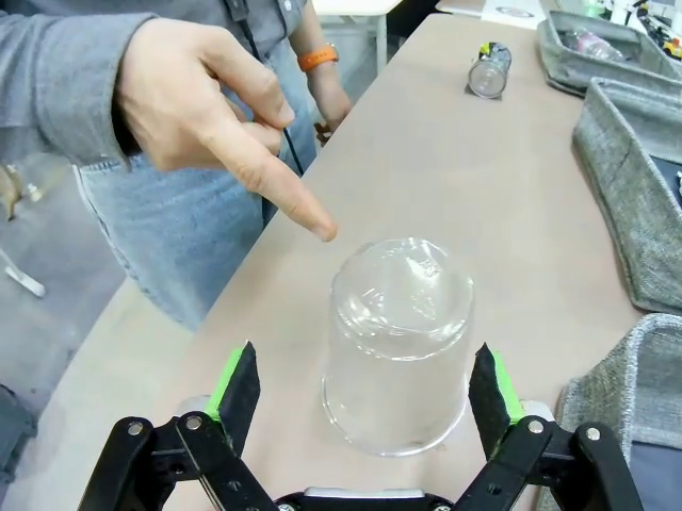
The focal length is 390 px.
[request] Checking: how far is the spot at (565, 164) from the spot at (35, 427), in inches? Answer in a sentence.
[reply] The 3D distance between the spot at (565, 164) and the spot at (35, 427) comes to 69.6 in.
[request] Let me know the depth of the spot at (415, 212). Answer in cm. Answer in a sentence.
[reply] From the lens, the spot at (415, 212) is about 36.3 cm away.
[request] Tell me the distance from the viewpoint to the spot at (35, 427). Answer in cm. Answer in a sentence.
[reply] In this image, the depth of the spot at (35, 427) is roughly 107.4 cm.
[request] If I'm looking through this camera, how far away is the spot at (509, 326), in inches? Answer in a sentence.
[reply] Measured from the camera, the spot at (509, 326) is 10.5 in away.
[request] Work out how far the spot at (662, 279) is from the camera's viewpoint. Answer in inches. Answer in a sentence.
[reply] The range from the camera to the spot at (662, 279) is 9.3 in.
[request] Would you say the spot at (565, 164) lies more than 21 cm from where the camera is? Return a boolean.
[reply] True
